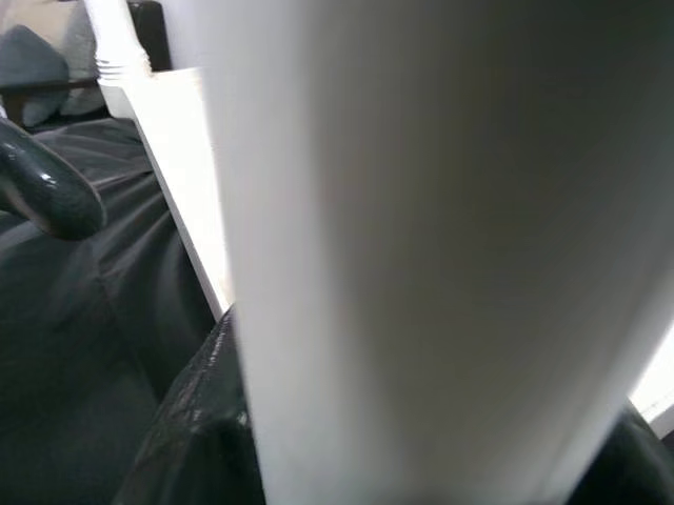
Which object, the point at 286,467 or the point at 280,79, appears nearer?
the point at 280,79

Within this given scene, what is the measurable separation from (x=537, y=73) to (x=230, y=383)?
0.05 meters

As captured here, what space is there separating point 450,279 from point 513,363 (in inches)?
0.62

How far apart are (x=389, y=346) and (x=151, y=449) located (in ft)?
0.11

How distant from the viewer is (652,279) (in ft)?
0.18

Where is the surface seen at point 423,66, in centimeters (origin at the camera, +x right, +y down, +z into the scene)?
(0.9, -1.8, 4.3)

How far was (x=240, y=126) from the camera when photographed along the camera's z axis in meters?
0.04

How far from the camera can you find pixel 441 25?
0.04 meters

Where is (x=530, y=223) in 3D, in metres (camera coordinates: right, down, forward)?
(0.021, -0.003, 0.048)

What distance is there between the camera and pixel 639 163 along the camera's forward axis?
0.05 metres

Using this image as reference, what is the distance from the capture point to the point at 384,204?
0.05m

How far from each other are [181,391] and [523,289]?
1.89 inches

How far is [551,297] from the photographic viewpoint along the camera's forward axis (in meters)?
0.05

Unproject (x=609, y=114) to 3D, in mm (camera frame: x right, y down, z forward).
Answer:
(28, -14, 44)

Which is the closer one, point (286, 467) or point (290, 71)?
point (290, 71)

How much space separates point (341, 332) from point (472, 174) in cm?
2.6

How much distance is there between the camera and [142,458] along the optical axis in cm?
5.7

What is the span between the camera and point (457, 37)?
0.135ft

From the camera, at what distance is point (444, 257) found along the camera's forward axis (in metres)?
0.05
